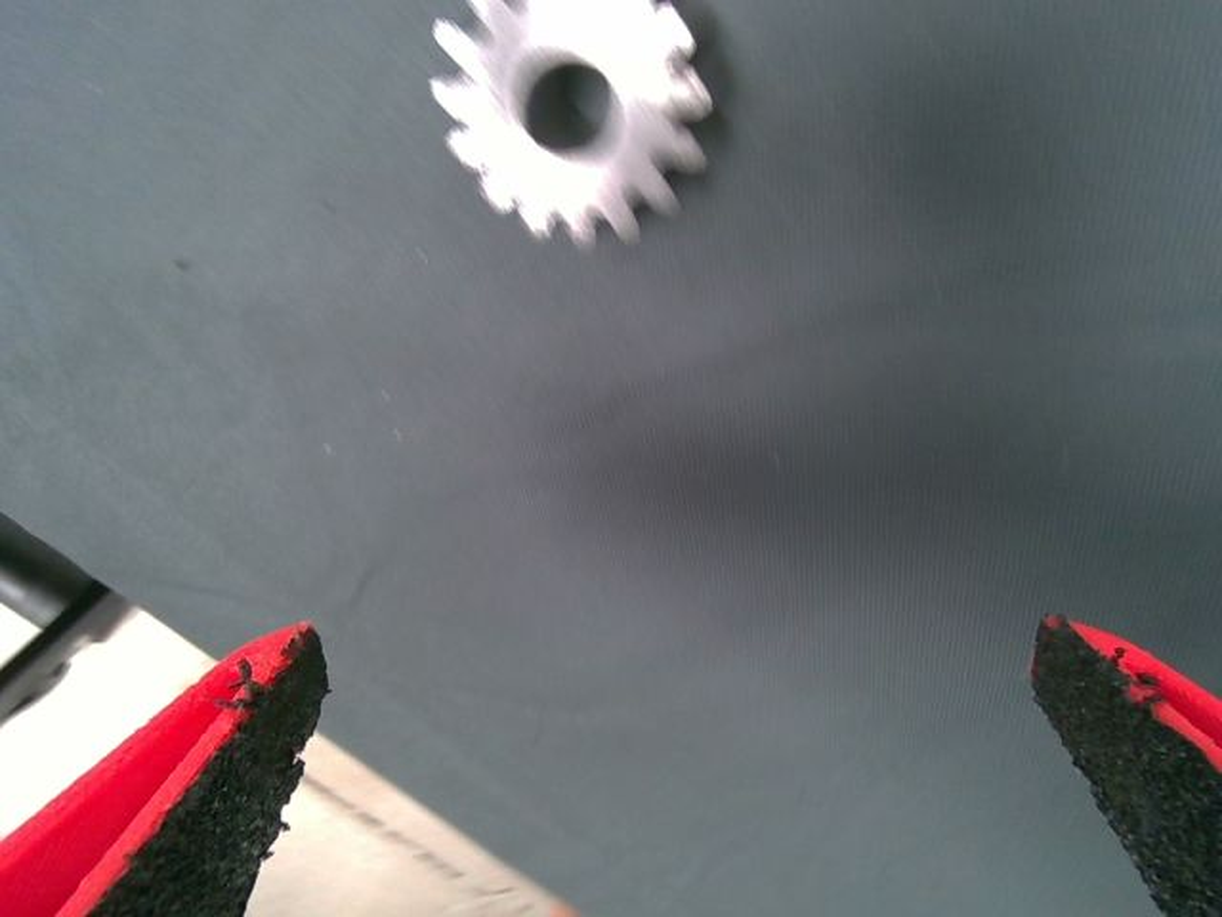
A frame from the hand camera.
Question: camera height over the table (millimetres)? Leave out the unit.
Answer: 129

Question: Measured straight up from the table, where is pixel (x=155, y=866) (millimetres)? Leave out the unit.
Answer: 110

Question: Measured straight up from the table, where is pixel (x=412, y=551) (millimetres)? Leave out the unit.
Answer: 0

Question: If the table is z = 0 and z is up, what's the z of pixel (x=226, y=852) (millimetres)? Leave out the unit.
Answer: 104

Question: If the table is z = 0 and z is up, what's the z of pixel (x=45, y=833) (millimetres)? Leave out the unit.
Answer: 111

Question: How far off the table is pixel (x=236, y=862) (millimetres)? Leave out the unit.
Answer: 104

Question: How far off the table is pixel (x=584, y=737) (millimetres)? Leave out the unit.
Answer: 0

